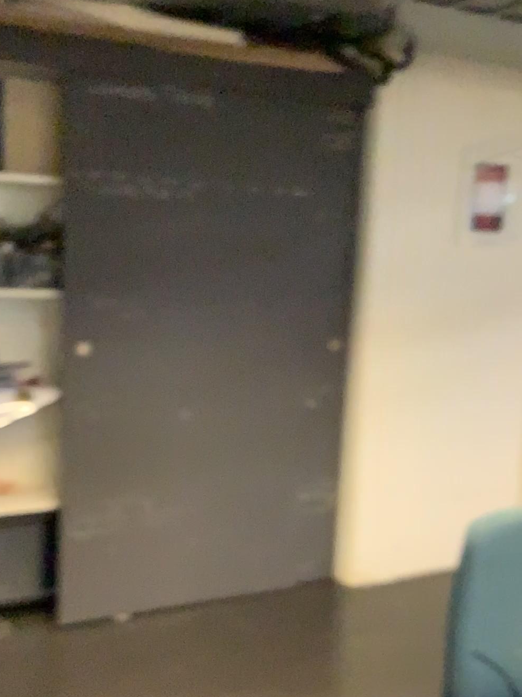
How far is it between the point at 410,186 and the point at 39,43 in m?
1.60

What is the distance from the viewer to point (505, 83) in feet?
12.5

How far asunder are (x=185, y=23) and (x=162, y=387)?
129 cm

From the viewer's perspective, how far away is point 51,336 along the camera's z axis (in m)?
3.35

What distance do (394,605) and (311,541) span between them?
17.3 inches

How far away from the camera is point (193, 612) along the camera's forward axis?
3393 millimetres

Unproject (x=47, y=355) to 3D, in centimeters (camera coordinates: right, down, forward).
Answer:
(-84, 3, 336)

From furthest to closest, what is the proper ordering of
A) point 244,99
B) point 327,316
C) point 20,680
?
point 327,316, point 244,99, point 20,680

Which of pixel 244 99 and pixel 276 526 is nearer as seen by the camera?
pixel 244 99

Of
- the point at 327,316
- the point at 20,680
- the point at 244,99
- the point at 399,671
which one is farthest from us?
the point at 327,316

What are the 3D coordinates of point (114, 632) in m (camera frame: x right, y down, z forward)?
(-0.55, 1.07, 3.19)

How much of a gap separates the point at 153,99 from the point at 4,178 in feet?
1.99

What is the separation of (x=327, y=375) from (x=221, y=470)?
61cm

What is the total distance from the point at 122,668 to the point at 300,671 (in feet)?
2.02

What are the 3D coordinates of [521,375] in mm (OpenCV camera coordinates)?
(1233, 131, 4106)

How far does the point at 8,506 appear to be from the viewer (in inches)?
128

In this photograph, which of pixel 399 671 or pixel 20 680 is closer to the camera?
pixel 20 680

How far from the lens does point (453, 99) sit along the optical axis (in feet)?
12.2

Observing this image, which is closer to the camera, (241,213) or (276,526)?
(241,213)

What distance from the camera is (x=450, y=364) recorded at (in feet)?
12.8

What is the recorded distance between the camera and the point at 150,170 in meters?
3.15

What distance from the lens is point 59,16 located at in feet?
9.14

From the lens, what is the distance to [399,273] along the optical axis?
12.1 feet
